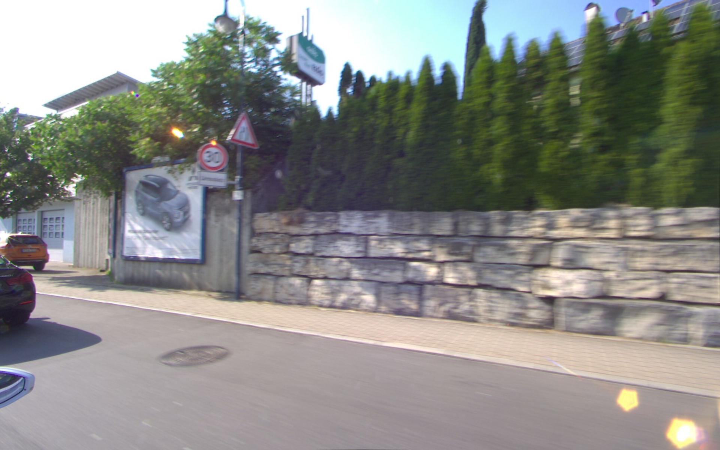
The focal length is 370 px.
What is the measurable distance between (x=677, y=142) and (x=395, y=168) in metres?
4.61

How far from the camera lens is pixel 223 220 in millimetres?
9426

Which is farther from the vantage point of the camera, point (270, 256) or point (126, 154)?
point (126, 154)

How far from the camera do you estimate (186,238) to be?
33.1ft

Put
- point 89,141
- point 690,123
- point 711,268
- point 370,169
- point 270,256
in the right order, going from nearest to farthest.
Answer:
point 711,268
point 690,123
point 370,169
point 270,256
point 89,141

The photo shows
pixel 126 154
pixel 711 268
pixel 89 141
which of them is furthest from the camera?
pixel 126 154

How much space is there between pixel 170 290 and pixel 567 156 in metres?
9.87

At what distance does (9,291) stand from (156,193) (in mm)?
5997

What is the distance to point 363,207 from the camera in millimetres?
7945

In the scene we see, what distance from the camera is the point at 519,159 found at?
21.9 ft

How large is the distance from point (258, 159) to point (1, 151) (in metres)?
11.8

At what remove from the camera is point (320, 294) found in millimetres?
7645

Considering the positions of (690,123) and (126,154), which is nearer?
(690,123)

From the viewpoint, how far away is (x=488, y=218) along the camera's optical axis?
21.5 feet

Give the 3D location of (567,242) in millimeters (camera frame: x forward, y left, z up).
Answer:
(6049, -3405, -168)

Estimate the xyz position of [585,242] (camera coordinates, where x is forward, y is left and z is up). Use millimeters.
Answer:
(5881, -3604, -166)

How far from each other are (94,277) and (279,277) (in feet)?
31.8

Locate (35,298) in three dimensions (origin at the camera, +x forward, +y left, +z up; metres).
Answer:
(5.67, 5.01, -0.99)

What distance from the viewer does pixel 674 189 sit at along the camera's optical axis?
5.50 metres

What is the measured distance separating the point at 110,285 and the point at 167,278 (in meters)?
2.04

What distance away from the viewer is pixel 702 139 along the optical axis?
5512mm

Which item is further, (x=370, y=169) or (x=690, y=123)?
(x=370, y=169)

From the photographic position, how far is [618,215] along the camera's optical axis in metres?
5.66
